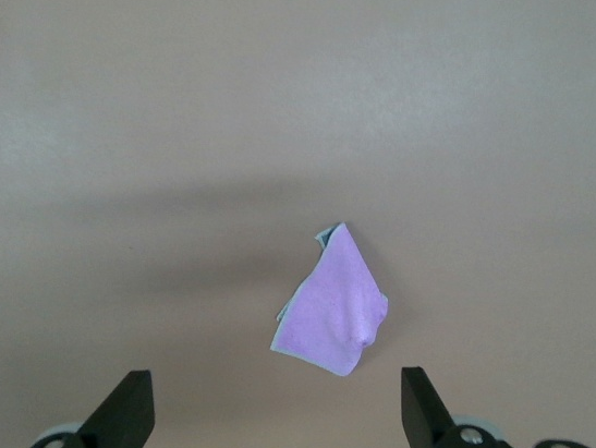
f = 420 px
Operator: Camera distance of point (198, 427) (cm)?
Robot: 58.7 cm
Operator: So how far away from us is point (347, 76) in this picture (cm)?
Robot: 48.0 cm
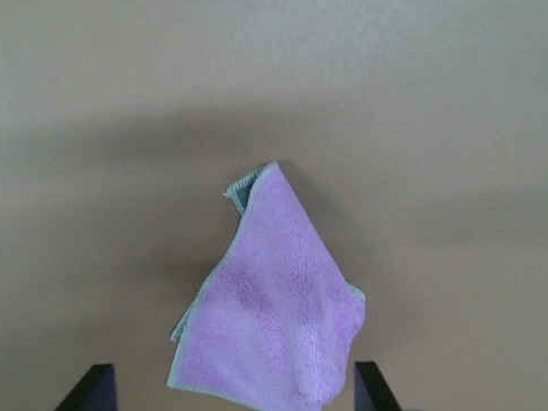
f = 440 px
Operator: Camera distance of point (430, 153) (cm)?
Robot: 27.9 cm
Operator: So how far away from us is point (438, 284) in this picture (cm)?
Robot: 30.7 cm
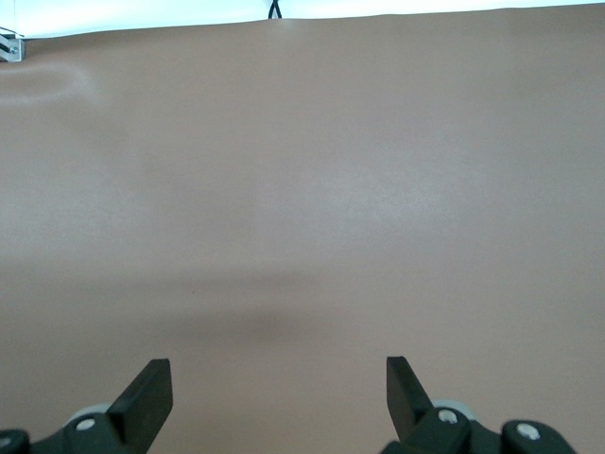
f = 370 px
Operator: Camera distance of point (176, 367) (cm)?
Robot: 62.2 cm
Operator: So how far away from us is point (188, 327) in this picture (cm)?
Robot: 62.2 cm
